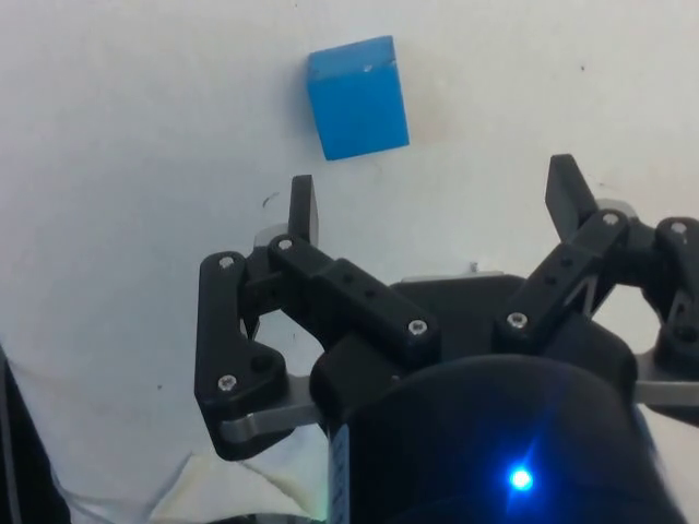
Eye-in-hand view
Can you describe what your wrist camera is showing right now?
I see a pale, slightly marked surface with a blue block resting on it near the top of the view. My black gripper fills the lower part of the picture, with its two fingers spread open and a bright blue light glowing on its body.

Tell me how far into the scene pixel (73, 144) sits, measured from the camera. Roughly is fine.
around 439 mm

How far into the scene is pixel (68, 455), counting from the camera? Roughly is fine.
around 627 mm

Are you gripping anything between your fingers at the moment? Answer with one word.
No

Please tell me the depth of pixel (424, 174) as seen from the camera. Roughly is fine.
around 447 mm

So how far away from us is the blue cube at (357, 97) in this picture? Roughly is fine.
around 362 mm

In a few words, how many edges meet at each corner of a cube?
Three edges.

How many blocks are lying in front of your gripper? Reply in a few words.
Just one block.

